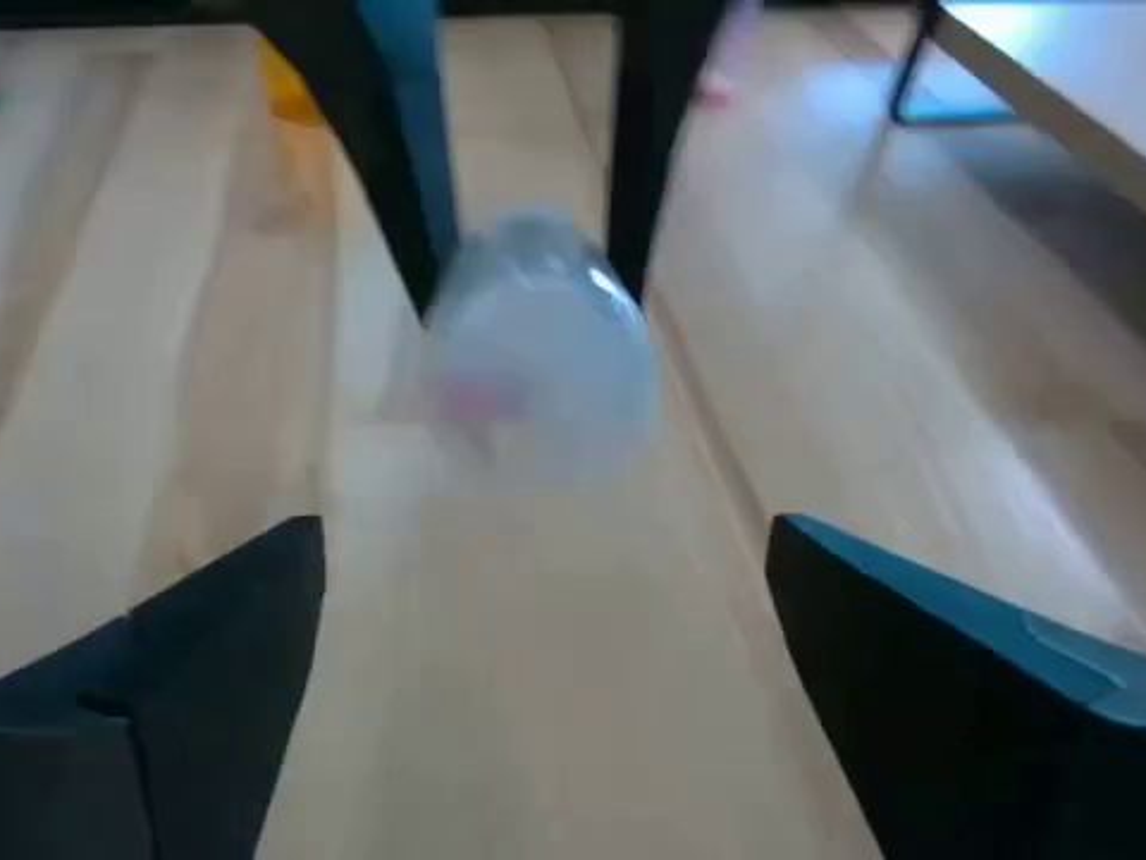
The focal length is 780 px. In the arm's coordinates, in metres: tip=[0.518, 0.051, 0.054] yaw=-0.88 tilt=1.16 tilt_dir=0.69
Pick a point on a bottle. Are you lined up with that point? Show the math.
Bottle: pixel (543, 349)
Where the gripper would land if lowered vertically: (544, 741)
Gap right in the picture: about -0.003 m
Gap up in the picture: about 0.018 m
Picture right, in the arm's axes = (cos(yaw), sin(yaw)) = (cos(-0.88), sin(-0.88)) = (0.637, -0.771)
Picture up, in the arm's axes = (-sin(yaw), cos(yaw)) = (0.771, 0.637)
Move = gap right * picture right + gap up * picture up = -0.003 * (0.637, -0.771) + 0.018 * (0.771, 0.637) = (0.012, 0.014) m
Goal = tip + move = (0.518, 0.051) + (0.012, 0.014) = (0.530, 0.065) m
Length of the move = sqrt(0.012^2 + 0.014^2) = 0.018 m
Lined up (within 0.02 m)? 0.018 < 0.02, so yes
